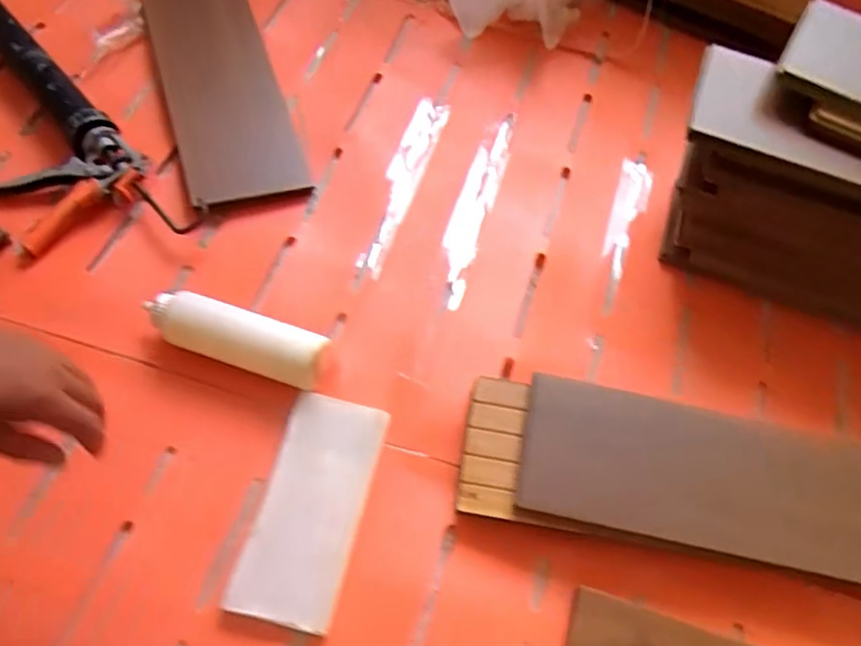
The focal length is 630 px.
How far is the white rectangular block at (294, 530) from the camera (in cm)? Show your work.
Edges: (340, 399), (274, 625)
Real span ~ 23.8 cm
Apparent span = sqrt((340 - 274)**2 + (625 - 399)**2) = 235 px
Distance = focal length * real span / apparent span = 630 * 23.8 / 235 = 63.8 cm
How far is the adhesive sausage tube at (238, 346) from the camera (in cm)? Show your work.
Edges: (146, 305), (321, 365)
Real span ~ 20.8 cm
Apparent span = sqrt((321 - 146)**2 + (365 - 305)**2) = 185 px
Distance = focal length * real span / apparent span = 630 * 20.8 / 185 = 70.8 cm
